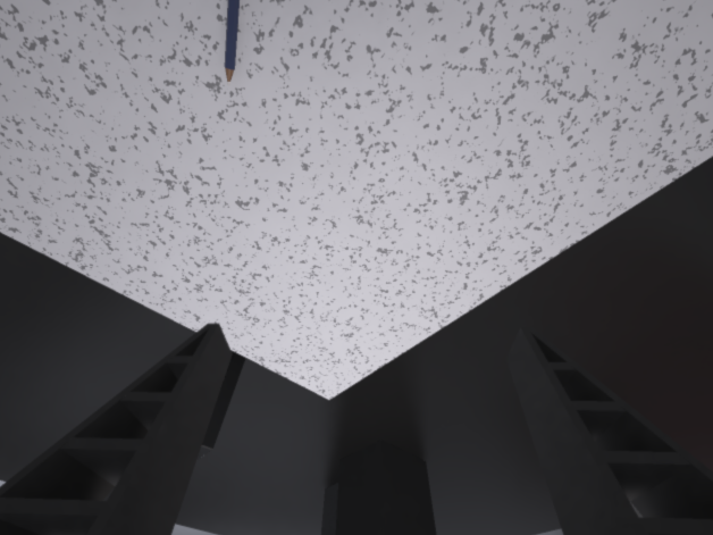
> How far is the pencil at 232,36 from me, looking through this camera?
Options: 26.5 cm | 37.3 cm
26.5 cm
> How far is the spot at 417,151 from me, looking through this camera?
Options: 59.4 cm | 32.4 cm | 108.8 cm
32.4 cm
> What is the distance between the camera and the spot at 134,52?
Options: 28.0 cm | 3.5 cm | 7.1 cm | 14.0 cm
28.0 cm
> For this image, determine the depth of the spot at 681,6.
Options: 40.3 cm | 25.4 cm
25.4 cm
